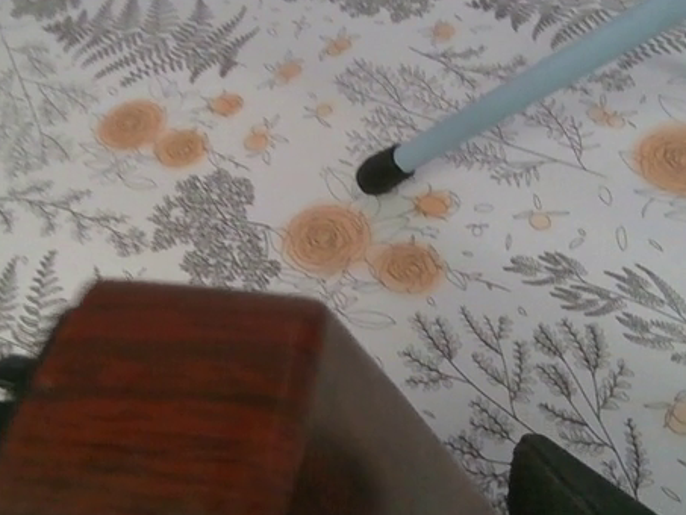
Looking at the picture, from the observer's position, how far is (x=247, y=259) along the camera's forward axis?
0.31 m

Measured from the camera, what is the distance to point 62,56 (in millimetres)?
414

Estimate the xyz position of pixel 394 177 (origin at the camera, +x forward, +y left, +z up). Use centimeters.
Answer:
(30.5, -2.3, 3.7)

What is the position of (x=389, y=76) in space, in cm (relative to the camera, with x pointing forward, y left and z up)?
(37.2, -2.6, 10.3)

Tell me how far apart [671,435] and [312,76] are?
0.26 metres

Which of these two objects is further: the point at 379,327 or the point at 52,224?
the point at 52,224

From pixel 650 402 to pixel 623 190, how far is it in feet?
0.34

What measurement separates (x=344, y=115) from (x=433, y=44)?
0.08m

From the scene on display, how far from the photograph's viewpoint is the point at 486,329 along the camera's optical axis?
0.28m

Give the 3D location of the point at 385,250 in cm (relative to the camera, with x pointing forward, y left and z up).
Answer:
(30.2, -1.9, 0.3)

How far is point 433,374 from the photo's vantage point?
0.871 feet

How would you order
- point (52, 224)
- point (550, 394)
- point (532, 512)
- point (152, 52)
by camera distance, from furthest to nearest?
point (152, 52), point (52, 224), point (550, 394), point (532, 512)

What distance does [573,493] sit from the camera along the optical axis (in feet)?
0.25

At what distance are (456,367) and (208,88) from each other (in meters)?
0.22

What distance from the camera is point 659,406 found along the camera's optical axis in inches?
9.89

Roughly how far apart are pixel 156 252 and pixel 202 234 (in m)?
0.02

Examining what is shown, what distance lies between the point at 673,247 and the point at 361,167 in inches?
5.52

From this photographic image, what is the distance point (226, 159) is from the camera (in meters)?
0.34

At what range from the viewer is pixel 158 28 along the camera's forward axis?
42.2 centimetres

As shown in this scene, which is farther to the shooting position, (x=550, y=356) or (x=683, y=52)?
(x=683, y=52)

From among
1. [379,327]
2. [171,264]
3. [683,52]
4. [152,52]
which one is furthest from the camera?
[152,52]

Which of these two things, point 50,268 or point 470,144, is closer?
point 50,268

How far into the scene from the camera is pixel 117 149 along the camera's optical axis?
0.36m
